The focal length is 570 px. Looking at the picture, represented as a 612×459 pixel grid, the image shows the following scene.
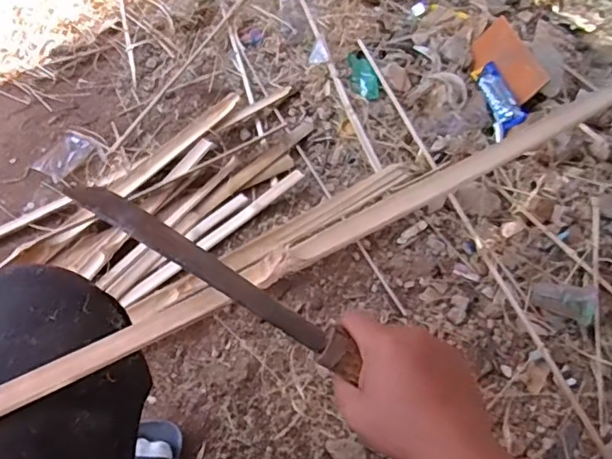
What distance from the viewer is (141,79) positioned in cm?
116.2

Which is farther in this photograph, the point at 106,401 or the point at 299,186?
the point at 299,186

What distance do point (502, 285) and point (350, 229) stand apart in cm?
58.8

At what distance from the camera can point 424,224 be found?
1.034 meters

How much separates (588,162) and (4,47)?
1199mm

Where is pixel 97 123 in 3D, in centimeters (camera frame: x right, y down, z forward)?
(-40.9, -20.8, 108.6)

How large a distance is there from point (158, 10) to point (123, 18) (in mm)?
78

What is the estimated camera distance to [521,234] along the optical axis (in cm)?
103.6

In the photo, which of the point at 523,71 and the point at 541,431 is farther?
the point at 523,71

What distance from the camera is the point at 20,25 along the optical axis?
1143mm

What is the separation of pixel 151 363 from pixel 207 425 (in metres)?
0.126

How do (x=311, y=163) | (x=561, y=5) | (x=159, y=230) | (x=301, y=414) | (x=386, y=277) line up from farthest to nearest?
(x=561, y=5), (x=311, y=163), (x=386, y=277), (x=301, y=414), (x=159, y=230)

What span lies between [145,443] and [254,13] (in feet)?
3.013

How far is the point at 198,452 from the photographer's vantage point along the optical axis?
0.762 m

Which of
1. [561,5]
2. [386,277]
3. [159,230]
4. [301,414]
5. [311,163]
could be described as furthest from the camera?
[561,5]

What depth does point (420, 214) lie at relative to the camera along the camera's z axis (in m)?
1.039

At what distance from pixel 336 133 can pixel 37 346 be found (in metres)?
0.808

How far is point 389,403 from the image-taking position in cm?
39.0

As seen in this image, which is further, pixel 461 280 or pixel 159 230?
pixel 461 280

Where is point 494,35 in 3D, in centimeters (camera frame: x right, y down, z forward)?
(39.4, -40.7, 121.6)

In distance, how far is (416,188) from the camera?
50.3cm

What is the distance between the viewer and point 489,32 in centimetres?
122.6

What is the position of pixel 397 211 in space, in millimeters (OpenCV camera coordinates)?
(77, -15, 487)
